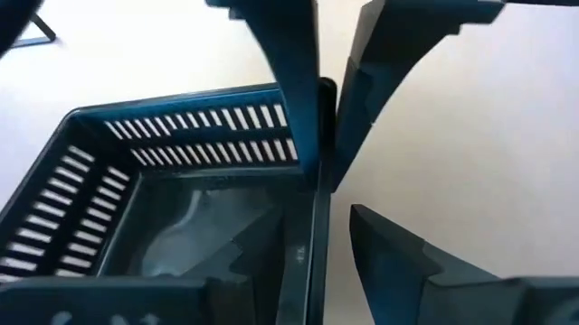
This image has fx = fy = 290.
[INFO] the spot at (81, 19) depth estimate: 33.0 centimetres.
[INFO] the spot at (414, 110) depth: 20.0 centimetres.
[INFO] more distant: the spot at (214, 151) or the spot at (132, 16): The spot at (132, 16).
[INFO] the spot at (520, 25) range from camera: 22.1 centimetres.
